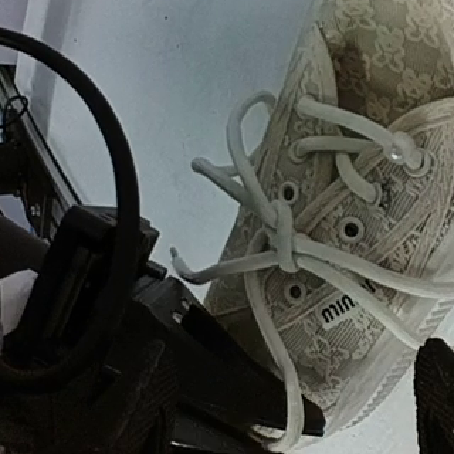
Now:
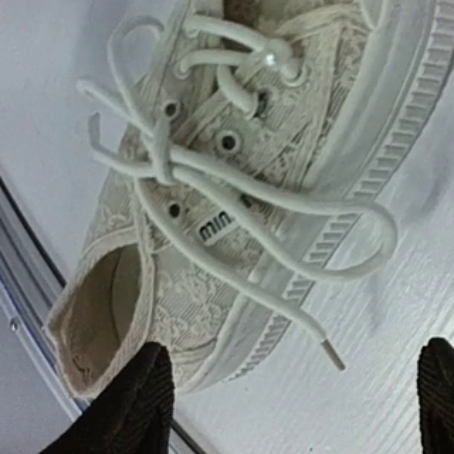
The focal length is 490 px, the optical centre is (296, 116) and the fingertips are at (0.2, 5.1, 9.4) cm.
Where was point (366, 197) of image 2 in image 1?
out of view
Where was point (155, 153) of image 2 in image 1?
[278, 244]
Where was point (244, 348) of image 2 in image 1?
[357, 407]
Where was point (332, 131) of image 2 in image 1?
out of view
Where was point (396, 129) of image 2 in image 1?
out of view
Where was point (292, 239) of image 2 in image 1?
[412, 316]
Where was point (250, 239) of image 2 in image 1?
[373, 319]
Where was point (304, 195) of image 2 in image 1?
[427, 278]
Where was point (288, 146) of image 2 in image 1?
[412, 234]
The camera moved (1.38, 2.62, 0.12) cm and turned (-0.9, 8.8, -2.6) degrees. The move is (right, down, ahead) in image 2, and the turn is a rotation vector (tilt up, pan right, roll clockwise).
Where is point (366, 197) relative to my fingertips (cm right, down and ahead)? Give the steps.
In image 1: out of view, so can't triangulate
Estimated depth ≈ 17.3 cm
Right of the camera = (x - centre x) · depth / focal length = (366 - 296) · 17.3 / 490 = 2.5 cm
Down from the camera = (y - centre y) · depth / focal length = (197 - 116) · 17.3 / 490 = 2.9 cm
Offset = (right, down, depth) - fingertips = (2.5, 2.9, 17.3) - (0.2, 5.1, 9.4) = (2.3, -2.2, 7.9) cm
Would closing now pinch that exact spot? no
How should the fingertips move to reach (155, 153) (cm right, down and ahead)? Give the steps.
In image 1: (278, 244)
Lens distortion: small
Without the rotation = (278, 244) rotated by (0.9, -8.8, 2.6) degrees = (196, 235)
Disparity in y = 235 - 153 = 82 px
Pixels from centre = 235 - 116 = 119 px
Depth = (focal length · move down - pixels from centre · move ahead) / disparity = (490 · 2.62 - 119 · 0.12) / 82 = (1283.8 - 14.28) / 82 = 1269.52 / 82 = 15.5 cm
Right of the camera = (x - centre x) · depth / focal length = (155 - 296) · 15.5 / 490 = -4.5 cm
Down from the camera = (y - centre y) · depth / focal length = (153 - 116) · 15.5 / 490 = 1.2 cm
Offset = (right, down, depth) - fingertips = (-4.5, 1.2, 15.5) - (0.2, 5.1, 9.4) = (-4.7, -3.9, 6.1) cm
Would closing now pinch that exact spot? no
